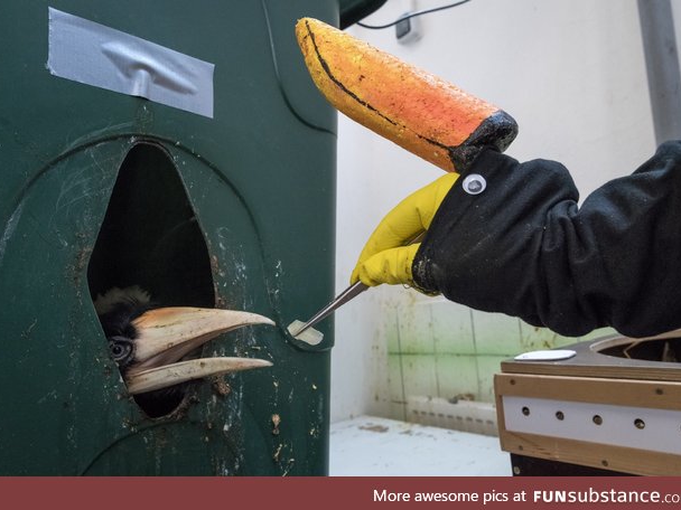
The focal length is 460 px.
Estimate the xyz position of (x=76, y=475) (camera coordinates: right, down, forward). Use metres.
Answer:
(-0.25, 0.21, 0.44)

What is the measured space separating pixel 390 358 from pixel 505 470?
0.72m

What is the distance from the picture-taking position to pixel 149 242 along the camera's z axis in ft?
2.22

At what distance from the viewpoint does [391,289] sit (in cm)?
190

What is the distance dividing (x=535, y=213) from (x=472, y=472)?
1.02m

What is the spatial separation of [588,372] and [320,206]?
50 centimetres

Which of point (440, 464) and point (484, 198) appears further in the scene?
point (440, 464)

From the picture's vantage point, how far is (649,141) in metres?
1.27

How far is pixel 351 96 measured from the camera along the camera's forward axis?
45 centimetres

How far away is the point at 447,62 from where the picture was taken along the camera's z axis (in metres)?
1.75

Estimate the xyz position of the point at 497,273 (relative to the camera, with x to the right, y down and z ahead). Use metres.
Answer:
(0.13, 0.02, 0.39)

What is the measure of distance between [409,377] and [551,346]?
0.57 meters

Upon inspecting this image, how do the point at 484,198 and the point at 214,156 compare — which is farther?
the point at 214,156

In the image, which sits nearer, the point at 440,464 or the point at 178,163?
the point at 178,163

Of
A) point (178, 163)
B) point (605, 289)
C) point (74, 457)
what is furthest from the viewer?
point (178, 163)

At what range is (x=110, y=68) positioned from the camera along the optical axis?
1.60ft

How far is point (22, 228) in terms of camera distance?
1.37 feet

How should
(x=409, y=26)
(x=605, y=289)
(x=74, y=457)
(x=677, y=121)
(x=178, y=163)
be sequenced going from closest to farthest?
1. (x=605, y=289)
2. (x=74, y=457)
3. (x=178, y=163)
4. (x=677, y=121)
5. (x=409, y=26)

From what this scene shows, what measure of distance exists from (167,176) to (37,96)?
0.18 m

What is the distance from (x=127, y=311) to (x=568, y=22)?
5.08ft

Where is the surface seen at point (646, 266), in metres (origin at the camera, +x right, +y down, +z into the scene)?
(0.24, 0.01, 0.35)

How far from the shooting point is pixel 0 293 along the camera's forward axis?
1.33 ft

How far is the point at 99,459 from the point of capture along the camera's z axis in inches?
18.0
